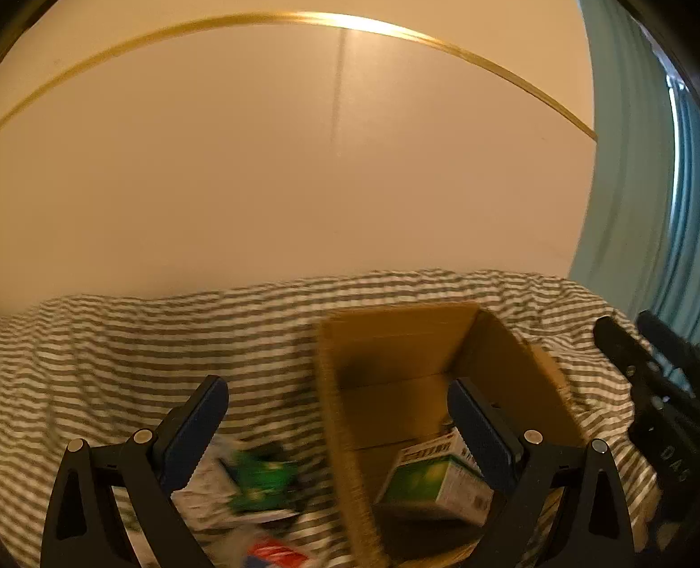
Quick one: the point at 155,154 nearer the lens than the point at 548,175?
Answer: yes
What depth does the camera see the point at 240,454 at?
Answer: 22.7cm.
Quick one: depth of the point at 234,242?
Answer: Somewhere near 41.7cm.
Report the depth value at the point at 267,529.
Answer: Roughly 19.4cm.
